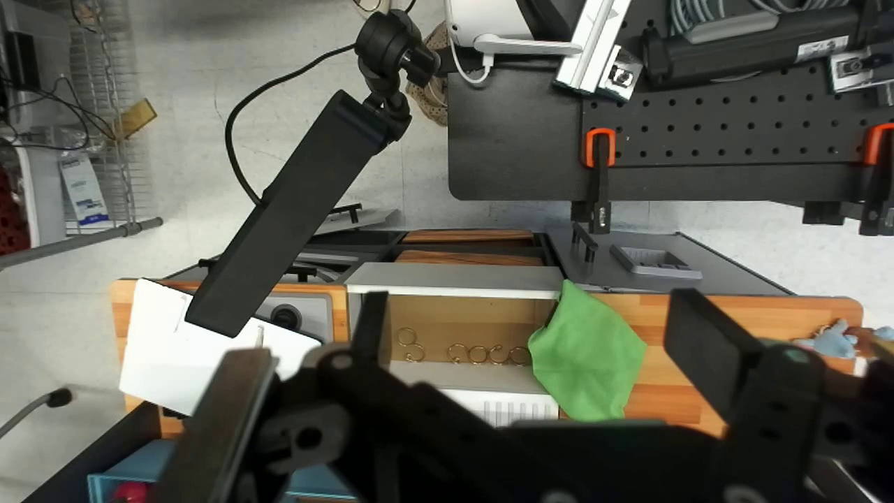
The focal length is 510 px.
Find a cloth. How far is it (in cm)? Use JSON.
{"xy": [588, 348], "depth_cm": 75.7}
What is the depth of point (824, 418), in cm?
10.9
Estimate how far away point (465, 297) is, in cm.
85.7
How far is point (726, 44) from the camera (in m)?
0.53
